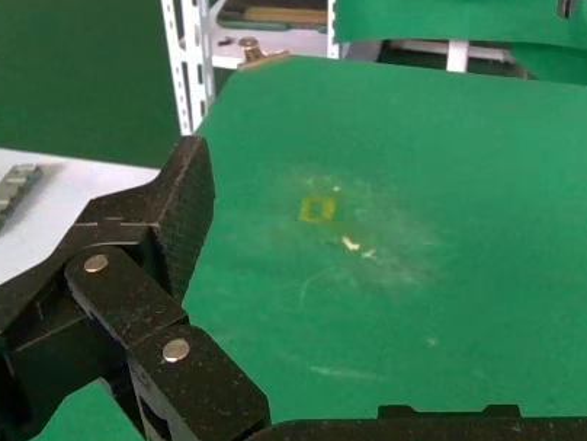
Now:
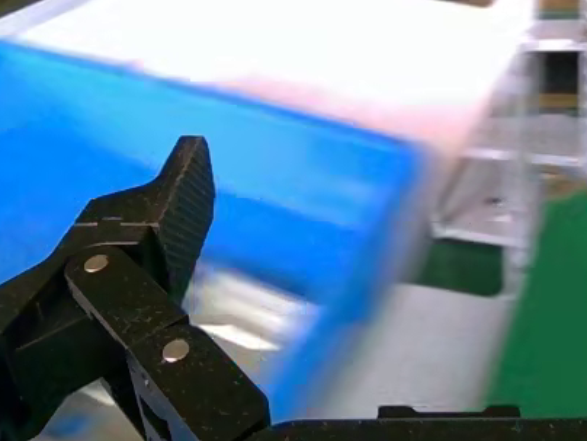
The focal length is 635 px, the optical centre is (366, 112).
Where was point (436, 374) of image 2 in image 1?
hidden
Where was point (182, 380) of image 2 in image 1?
on the gripper
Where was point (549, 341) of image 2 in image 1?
hidden
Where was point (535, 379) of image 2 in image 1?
hidden
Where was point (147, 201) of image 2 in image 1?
on the gripper
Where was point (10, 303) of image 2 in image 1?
on the gripper
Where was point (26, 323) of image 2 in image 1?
on the gripper
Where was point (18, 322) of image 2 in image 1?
on the gripper
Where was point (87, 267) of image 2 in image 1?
on the gripper
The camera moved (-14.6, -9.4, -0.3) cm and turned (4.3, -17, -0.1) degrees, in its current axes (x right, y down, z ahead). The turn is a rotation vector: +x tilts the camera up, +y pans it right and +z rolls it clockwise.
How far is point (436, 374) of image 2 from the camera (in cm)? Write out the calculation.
In image 1: hidden, so can't triangulate
Estimated depth ≈ 67.4 cm
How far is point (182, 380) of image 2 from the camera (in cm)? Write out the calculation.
In image 1: it moves with the camera, so can't triangulate
Estimated depth ≈ 8.4 cm
